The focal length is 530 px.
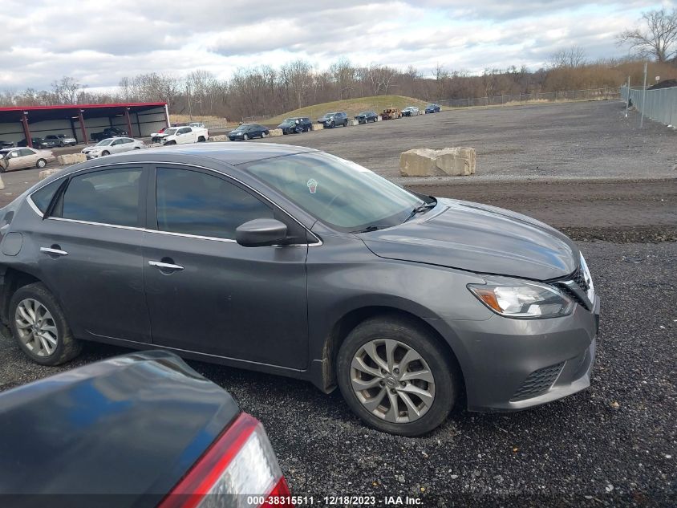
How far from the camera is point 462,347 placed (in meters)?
2.97

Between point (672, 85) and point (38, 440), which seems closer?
point (38, 440)

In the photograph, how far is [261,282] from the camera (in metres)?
3.42

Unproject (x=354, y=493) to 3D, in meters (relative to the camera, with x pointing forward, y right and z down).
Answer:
(2.79, 0.08, 1.25)

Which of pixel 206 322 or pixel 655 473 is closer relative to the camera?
pixel 655 473

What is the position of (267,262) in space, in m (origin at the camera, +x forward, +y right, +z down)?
(3.40, -0.45, 0.06)

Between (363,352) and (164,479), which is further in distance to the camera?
(363,352)

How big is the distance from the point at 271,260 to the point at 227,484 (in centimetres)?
211

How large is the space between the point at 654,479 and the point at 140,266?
3.37 meters

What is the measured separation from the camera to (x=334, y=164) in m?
4.51

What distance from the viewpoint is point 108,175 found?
418 cm

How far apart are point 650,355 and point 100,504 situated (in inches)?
159

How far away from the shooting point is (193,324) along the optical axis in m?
3.68

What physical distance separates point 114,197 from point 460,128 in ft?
129

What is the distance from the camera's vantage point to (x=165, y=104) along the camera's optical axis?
6789 centimetres

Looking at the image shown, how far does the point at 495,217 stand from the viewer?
412cm

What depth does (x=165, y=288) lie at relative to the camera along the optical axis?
3.71 m

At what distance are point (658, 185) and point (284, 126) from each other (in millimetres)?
44708

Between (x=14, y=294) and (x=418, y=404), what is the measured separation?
3.48 metres

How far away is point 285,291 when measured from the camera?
3.36 meters

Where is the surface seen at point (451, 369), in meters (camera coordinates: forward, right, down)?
(3.06, 0.65, 0.66)

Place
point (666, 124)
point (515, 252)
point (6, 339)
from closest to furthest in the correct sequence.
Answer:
point (515, 252), point (6, 339), point (666, 124)

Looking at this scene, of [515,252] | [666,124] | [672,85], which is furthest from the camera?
[672,85]
